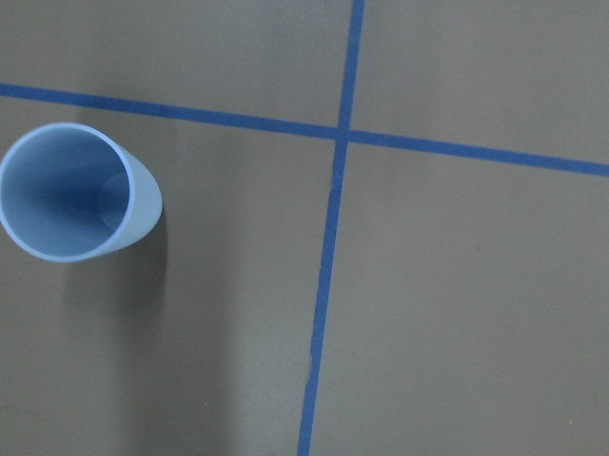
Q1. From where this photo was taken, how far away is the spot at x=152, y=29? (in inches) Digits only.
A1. 13.5

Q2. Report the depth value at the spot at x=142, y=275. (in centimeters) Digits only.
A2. 35.4

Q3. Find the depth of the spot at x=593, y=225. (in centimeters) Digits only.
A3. 36.8

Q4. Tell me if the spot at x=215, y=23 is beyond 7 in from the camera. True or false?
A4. true

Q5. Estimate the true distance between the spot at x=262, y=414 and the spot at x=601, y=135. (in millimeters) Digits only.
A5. 366

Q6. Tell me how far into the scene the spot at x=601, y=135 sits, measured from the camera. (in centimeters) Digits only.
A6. 36.4

